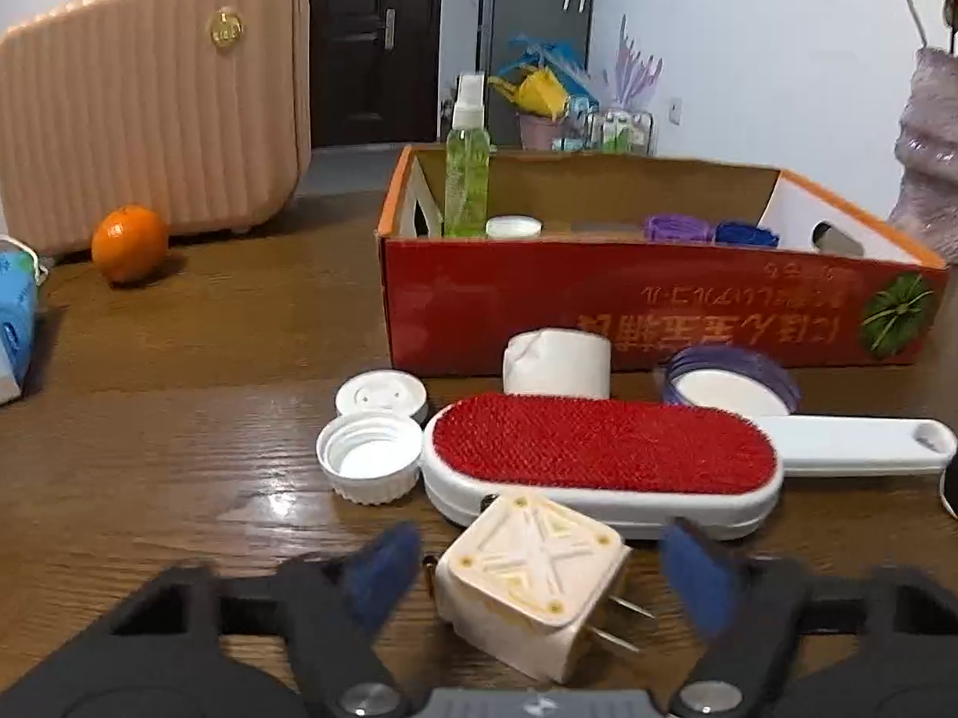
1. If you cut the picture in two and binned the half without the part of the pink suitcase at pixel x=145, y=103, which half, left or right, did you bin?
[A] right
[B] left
[A]
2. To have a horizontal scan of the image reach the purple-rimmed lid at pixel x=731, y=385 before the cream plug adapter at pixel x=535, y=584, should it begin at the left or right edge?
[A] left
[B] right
[B]
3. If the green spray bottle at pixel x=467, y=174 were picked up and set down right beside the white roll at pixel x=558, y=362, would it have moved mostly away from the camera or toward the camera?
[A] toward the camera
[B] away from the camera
[A]
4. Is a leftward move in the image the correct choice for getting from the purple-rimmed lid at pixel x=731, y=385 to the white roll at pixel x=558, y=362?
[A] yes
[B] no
[A]
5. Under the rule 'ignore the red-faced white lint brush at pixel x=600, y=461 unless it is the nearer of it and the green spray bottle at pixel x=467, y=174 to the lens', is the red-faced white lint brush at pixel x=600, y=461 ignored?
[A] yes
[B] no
[B]
